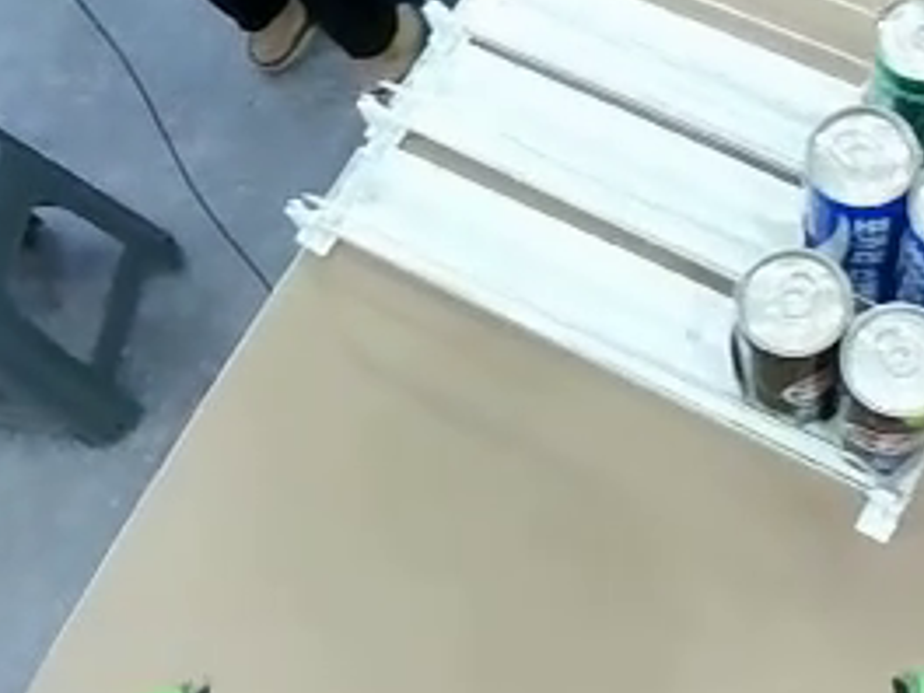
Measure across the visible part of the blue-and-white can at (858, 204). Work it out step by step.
Real size ~ 4.6 cm
Edge pixels: (807, 192), (906, 215)
Size in the image = sqrt((906 - 807)**2 + (215 - 192)**2) = 102 px
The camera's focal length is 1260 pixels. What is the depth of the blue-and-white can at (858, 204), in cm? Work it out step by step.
Depth = focal length * real size / size in the image = 1260 * 4.6 / 102 = 56.8 cm
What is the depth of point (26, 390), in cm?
153.1
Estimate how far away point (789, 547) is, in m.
0.63
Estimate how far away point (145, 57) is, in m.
1.97
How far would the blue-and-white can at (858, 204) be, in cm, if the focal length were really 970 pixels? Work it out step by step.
Depth = focal length * real size / size in the image = 970 * 4.6 / 102 = 43.7 cm
